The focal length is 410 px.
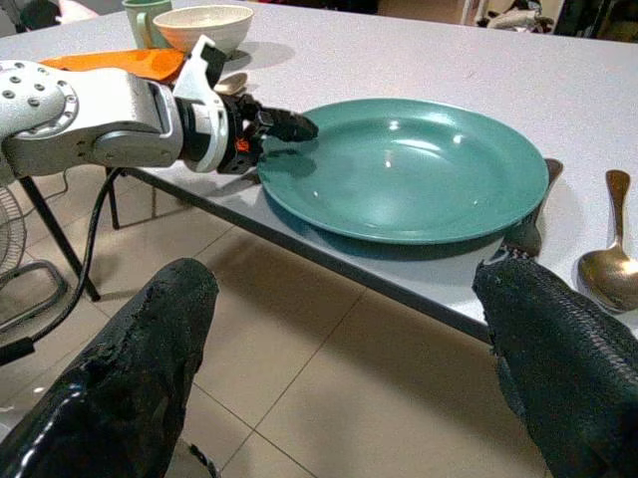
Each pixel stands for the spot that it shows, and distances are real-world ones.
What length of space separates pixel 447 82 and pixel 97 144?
0.426 meters

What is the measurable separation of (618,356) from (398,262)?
0.223 meters

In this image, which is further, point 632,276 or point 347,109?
point 347,109

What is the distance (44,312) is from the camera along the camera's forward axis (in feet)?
3.521

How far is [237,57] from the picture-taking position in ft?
2.140

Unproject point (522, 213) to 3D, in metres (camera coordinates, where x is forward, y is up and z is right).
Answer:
(0.275, 0.014, 0.140)

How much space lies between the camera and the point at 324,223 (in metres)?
0.286

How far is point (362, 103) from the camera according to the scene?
411mm

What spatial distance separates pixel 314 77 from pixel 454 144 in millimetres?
263

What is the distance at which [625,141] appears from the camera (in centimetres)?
39.0

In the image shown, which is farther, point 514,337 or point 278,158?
point 278,158

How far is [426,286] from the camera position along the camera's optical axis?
0.873ft

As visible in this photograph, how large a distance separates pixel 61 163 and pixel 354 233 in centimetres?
19.2

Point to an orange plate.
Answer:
[110,62]

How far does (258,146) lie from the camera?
0.334 meters

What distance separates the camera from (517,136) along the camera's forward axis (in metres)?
0.348

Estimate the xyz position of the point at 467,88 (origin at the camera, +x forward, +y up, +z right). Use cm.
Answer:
(49.6, 18.1, 18.4)

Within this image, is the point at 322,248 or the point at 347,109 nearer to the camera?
the point at 322,248
